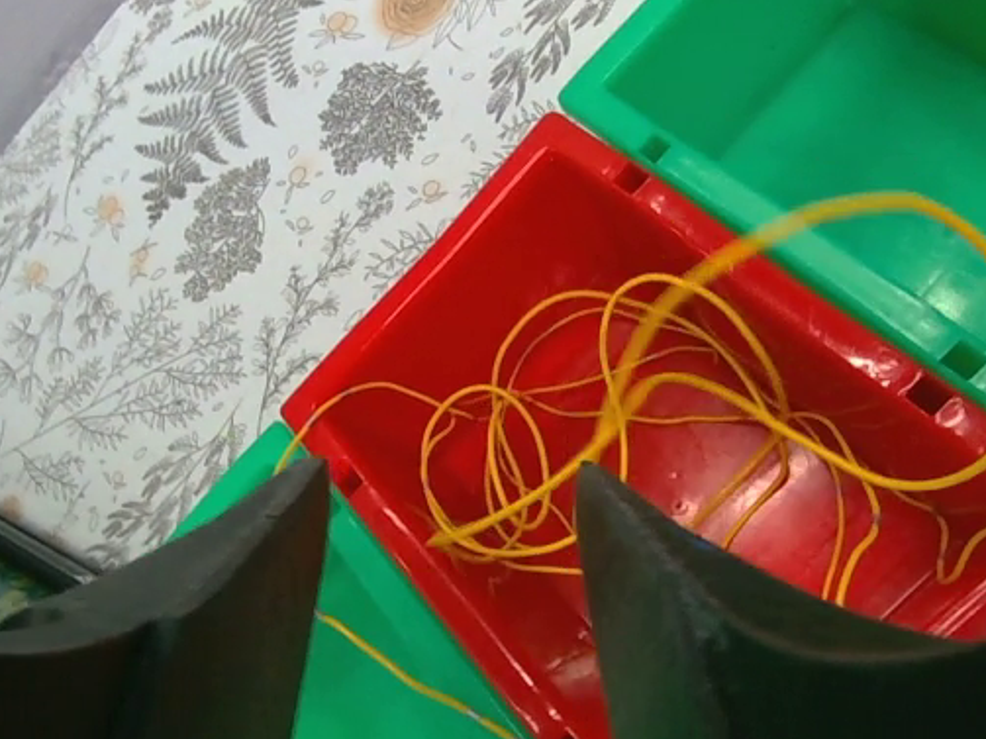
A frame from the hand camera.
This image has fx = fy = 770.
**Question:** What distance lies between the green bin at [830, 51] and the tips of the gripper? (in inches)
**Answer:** 8.7

